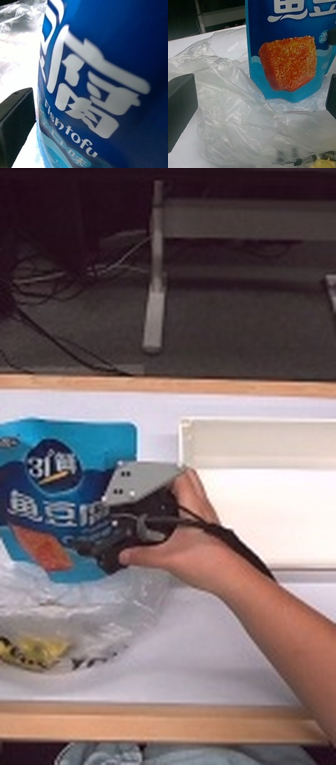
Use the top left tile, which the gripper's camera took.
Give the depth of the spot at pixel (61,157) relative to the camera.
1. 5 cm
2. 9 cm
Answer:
2.
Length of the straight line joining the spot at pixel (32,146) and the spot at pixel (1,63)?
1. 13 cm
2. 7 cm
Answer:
1.
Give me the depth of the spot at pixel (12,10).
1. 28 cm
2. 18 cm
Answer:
2.
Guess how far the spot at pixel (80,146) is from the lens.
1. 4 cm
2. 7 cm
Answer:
2.
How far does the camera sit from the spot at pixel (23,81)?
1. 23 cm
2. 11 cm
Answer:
1.
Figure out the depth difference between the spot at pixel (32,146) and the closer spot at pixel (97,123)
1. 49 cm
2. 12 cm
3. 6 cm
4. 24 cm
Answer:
2.
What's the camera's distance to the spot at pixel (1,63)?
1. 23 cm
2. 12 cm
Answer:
1.
